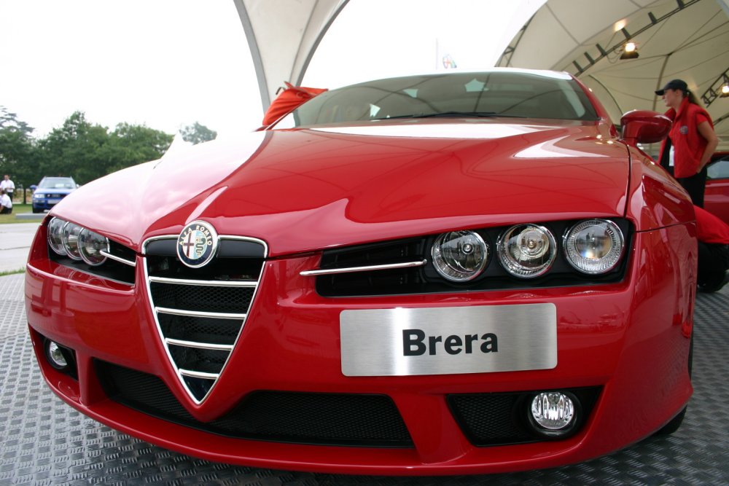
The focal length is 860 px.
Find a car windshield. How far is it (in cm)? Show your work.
Location: (450, 100)
Endpoints: (277, 126), (583, 93)
Size in pixels = sqrt((583 - 277)^2 + (126 - 93)^2) = 308 px
True size ≈ 135.3 cm
Depth = focal length * true size / size in pixels = 860 * 135.3 / 308 = 377.8 cm
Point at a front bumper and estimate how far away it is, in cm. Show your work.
Location: (311, 359)
Endpoints: (41, 364), (684, 364)
Size in pixels = 684 - 41 = 643 px
True size ≈ 161.4 cm
Depth = focal length * true size / size in pixels = 860 * 161.4 / 643 = 215.9 cm
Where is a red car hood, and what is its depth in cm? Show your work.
Location: (364, 185)
Endpoints: (53, 211), (626, 167)
Size in pixels = sqrt((626 - 53)^2 + (211 - 167)^2) = 575 px
True size ≈ 160.2 cm
Depth = focal length * true size / size in pixels = 860 * 160.2 / 575 = 239.6 cm
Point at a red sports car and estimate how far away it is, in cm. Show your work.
Location: (382, 283)
Endpoints: (30, 309), (693, 263)
Size in pixels = sqrt((693 - 30)^2 + (309 - 263)^2) = 665 px
True size ≈ 171.9 cm
Depth = focal length * true size / size in pixels = 860 * 171.9 / 665 = 222.3 cm
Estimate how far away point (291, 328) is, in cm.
211.4
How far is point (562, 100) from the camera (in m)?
3.567
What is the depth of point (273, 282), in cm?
214.8
